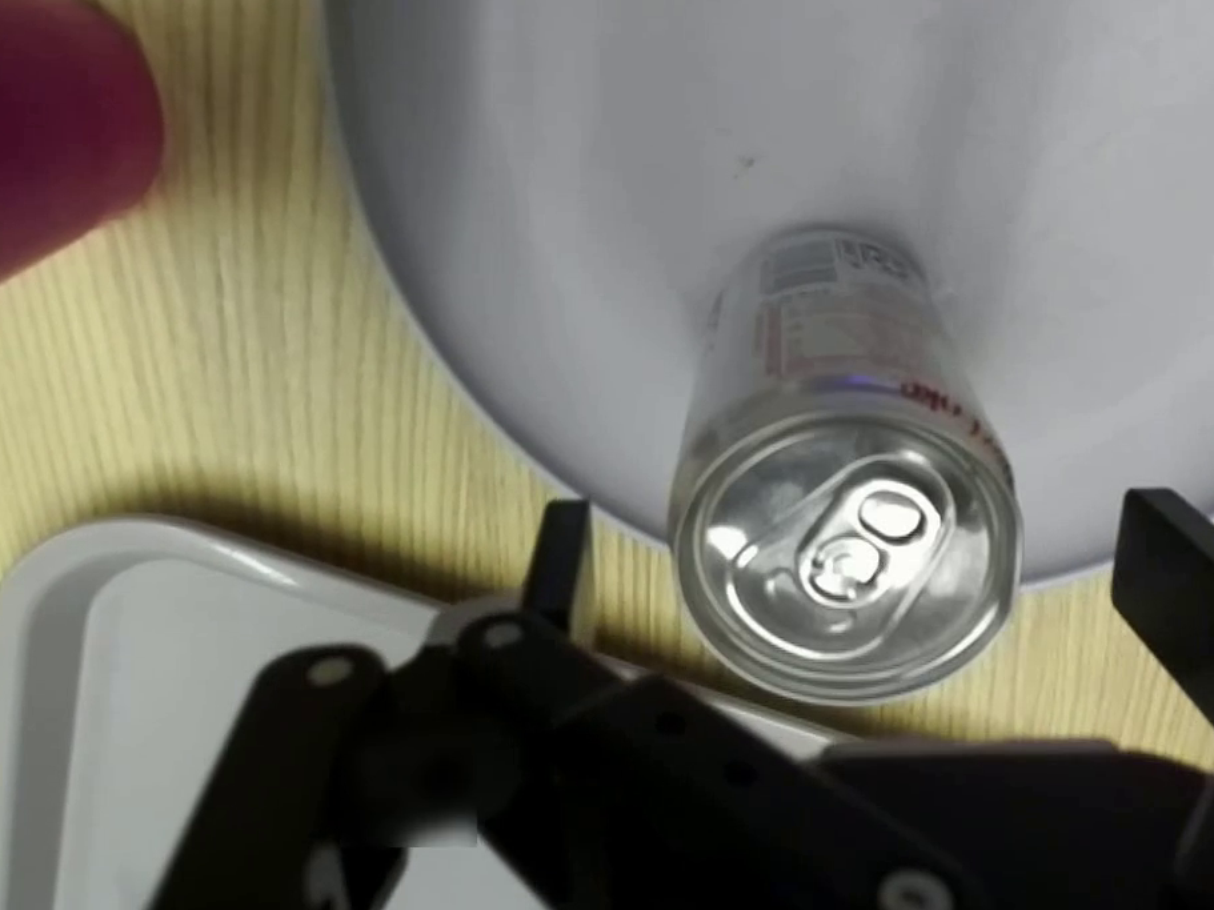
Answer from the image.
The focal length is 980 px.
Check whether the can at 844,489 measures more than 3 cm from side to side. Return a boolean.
True
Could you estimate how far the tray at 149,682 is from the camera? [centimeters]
It's 29.4 cm away.
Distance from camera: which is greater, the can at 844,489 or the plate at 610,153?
It would be the plate.
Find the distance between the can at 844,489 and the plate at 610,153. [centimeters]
Somewhere around 11.8 cm.
